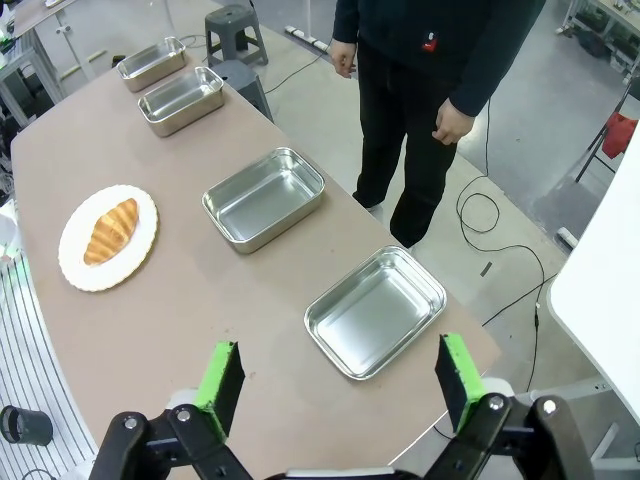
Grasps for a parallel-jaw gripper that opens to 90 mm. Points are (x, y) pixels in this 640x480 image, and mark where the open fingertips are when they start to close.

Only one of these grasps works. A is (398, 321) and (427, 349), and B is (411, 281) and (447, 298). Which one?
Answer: A

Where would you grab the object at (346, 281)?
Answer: [[394, 334], [412, 350]]

